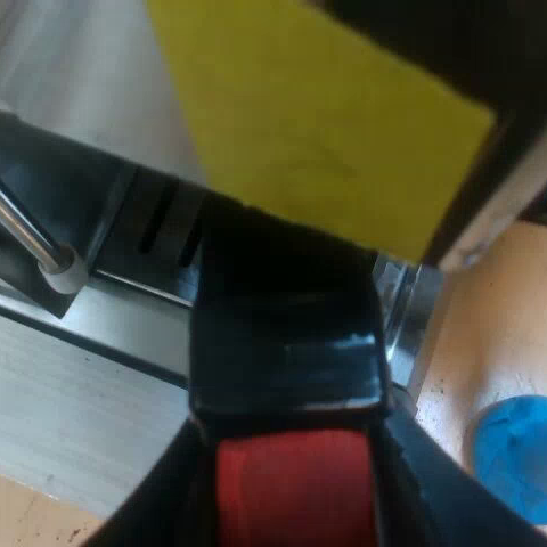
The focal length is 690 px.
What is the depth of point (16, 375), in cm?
24.7
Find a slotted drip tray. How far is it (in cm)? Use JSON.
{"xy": [161, 222], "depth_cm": 25.8}
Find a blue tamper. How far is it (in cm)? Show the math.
Location: (531, 456)
Opposite edges: (543, 396), (543, 524)
Size in the image = 524 - 396 = 128 px
Physical size: about 5.0 cm
Depth = focal length * physical size / size in the image = 690 * 5.0 / 128 = 27.0 cm
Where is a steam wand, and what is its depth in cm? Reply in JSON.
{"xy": [1, 217], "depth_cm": 17.9}
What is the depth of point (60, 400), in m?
0.24
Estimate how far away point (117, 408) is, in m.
0.24
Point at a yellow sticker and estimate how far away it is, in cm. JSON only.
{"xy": [332, 125], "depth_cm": 5.7}
